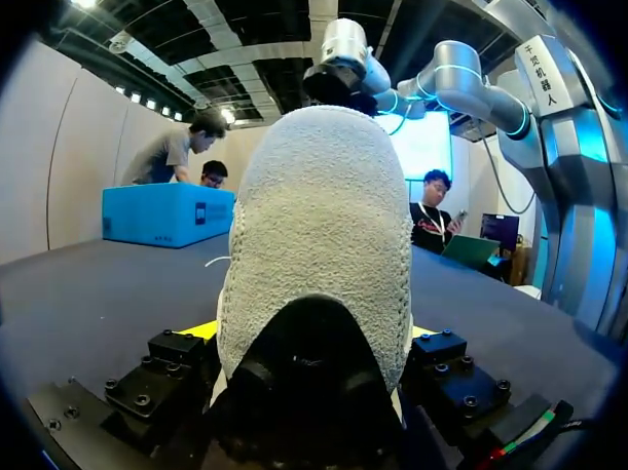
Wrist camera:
<question>Pixel 432,209 is it farther from camera than pixel 465,190? Answer yes or no.</question>
<answer>no</answer>
<question>depth from camera for pixel 176,85</question>
<answer>about 3.18 m</answer>
<question>Looking at this photo, is pixel 442,149 farther from the camera than pixel 268,70? Answer yes or no.</question>
<answer>no</answer>
<question>depth from camera for pixel 214,279</question>
<answer>about 0.26 m</answer>
<question>How distant is pixel 432,209 from pixel 442,149?</question>
<answer>about 0.60 m</answer>
<question>Between pixel 268,70 and pixel 176,85, what's the distance?</question>
<answer>about 2.09 m</answer>
